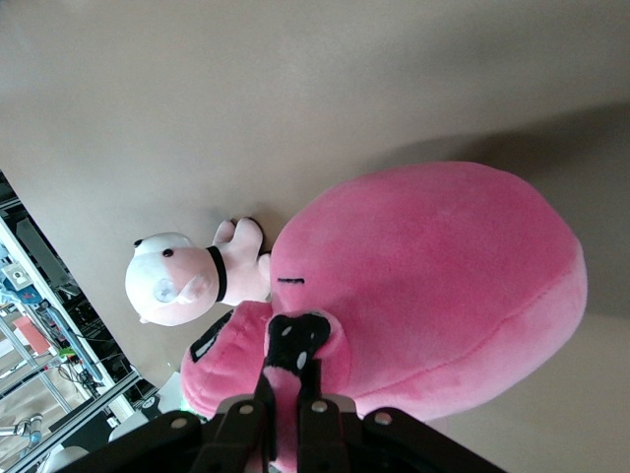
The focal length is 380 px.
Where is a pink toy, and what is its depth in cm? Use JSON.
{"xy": [443, 273], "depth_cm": 16.9}
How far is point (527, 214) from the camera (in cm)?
18.4
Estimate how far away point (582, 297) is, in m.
0.18
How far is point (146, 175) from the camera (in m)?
0.66
